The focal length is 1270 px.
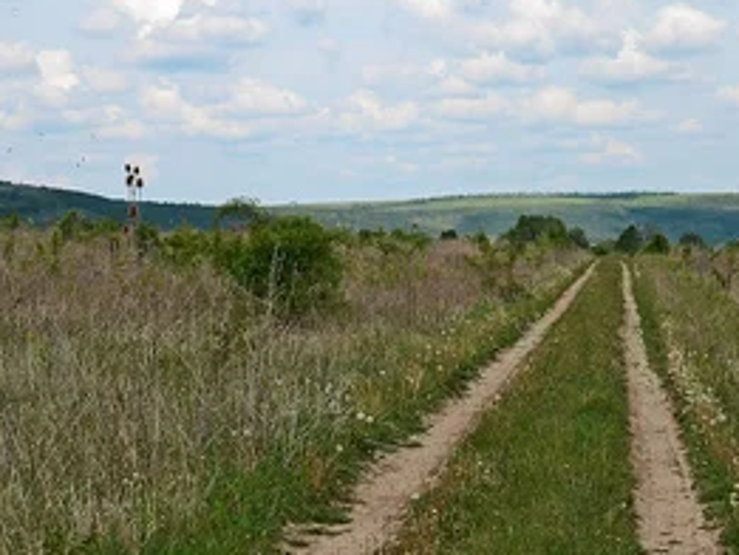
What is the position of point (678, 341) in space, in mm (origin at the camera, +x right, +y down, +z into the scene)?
(5988, 1233, 24143)

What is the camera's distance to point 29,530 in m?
8.73

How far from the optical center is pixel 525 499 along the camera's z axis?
1106 centimetres

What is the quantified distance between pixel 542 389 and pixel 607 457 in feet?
15.7

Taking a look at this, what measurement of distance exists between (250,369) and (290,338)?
4.95 meters

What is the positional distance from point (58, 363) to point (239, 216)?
43.2 ft

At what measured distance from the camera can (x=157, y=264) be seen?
2820cm

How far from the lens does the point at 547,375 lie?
19.0m

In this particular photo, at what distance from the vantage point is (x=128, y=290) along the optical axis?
23191 millimetres

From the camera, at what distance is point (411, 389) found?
16784 mm

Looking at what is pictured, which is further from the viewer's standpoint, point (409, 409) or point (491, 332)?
point (491, 332)

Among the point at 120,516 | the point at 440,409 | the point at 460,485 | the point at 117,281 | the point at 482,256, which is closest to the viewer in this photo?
the point at 120,516

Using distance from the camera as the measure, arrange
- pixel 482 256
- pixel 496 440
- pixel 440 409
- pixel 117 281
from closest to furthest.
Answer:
1. pixel 496 440
2. pixel 440 409
3. pixel 117 281
4. pixel 482 256

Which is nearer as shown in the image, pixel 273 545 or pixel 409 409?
pixel 273 545

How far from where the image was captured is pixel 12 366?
14437 mm

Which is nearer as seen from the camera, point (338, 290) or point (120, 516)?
point (120, 516)

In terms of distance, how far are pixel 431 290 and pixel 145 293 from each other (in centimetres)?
1133

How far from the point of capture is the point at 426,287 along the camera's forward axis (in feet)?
110

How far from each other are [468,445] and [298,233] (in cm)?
1107

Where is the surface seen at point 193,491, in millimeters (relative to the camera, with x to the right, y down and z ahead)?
(-1382, 1709, 10334)

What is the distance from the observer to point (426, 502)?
11.0 m

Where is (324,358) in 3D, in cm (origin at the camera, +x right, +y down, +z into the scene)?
(-63, 116, 1832)

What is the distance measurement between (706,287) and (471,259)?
9379mm
